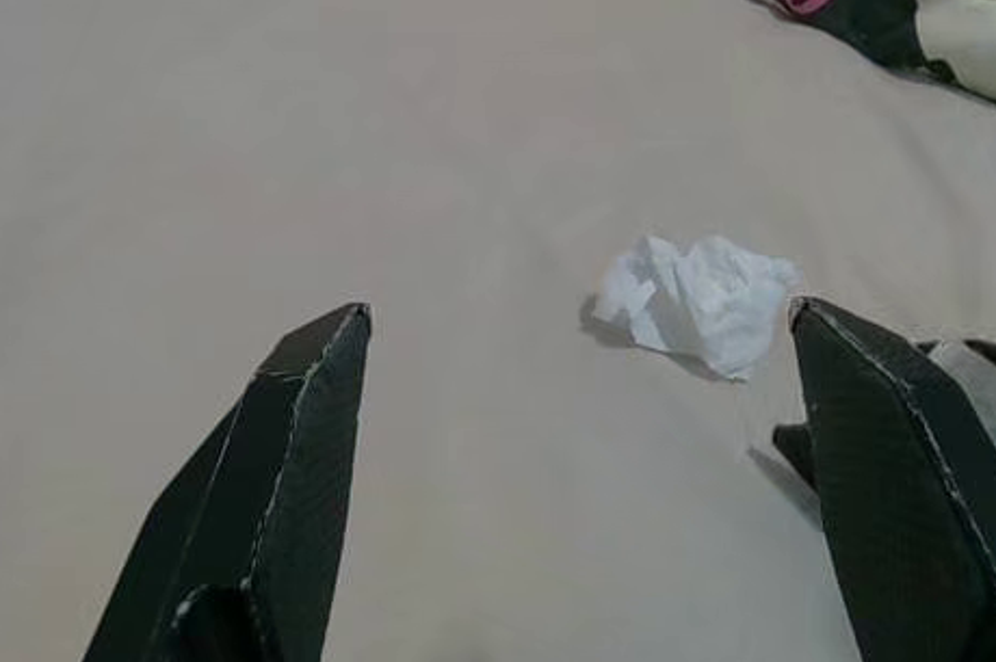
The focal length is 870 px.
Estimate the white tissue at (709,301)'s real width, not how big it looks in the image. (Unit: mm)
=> It's about 57 millimetres across.
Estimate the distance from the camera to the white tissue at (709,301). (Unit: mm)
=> It's 289 millimetres away.
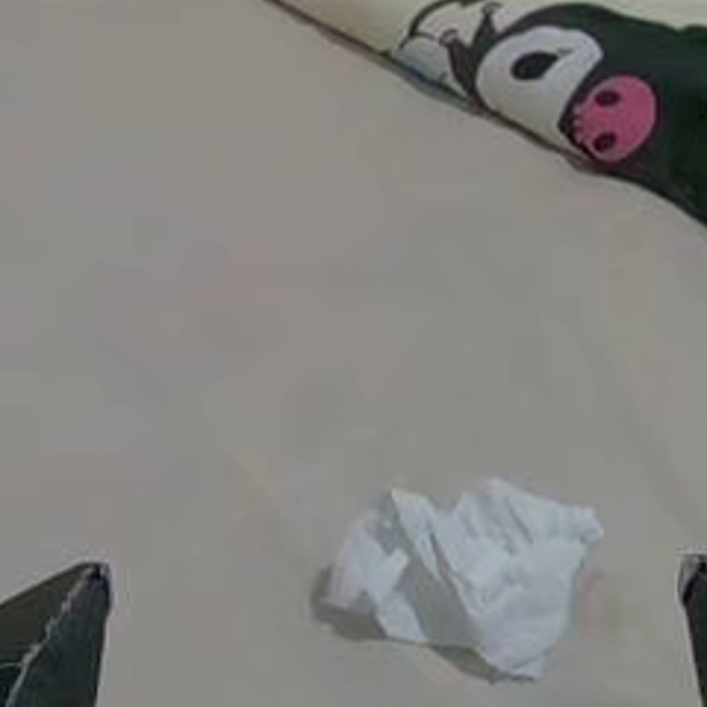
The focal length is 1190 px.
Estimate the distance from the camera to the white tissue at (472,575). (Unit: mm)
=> It's 290 millimetres away.
